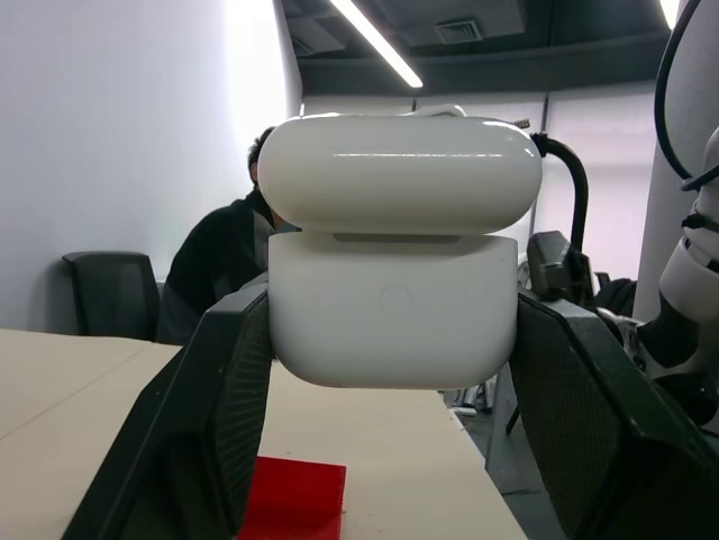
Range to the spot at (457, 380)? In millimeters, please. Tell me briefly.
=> Along the camera's viewing axis, the spot at (457, 380) is 85 millimeters out.
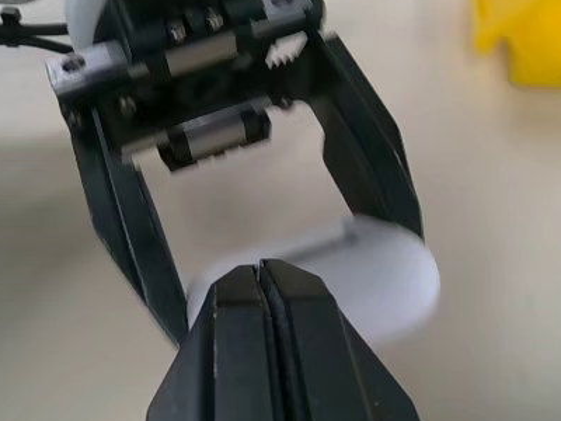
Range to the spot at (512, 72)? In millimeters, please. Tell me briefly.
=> Along the camera's viewing axis, the spot at (512, 72) is 278 millimeters out.
